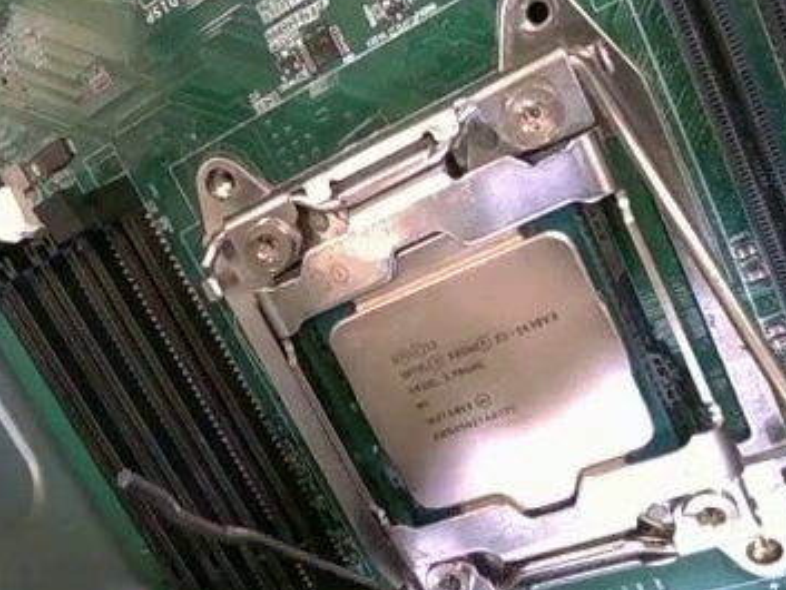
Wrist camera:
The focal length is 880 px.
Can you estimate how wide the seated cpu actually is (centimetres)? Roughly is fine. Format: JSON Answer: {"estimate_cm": 4}
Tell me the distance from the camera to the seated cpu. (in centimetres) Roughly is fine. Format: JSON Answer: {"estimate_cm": 14}
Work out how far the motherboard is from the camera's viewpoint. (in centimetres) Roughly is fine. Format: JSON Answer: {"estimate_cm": 15}
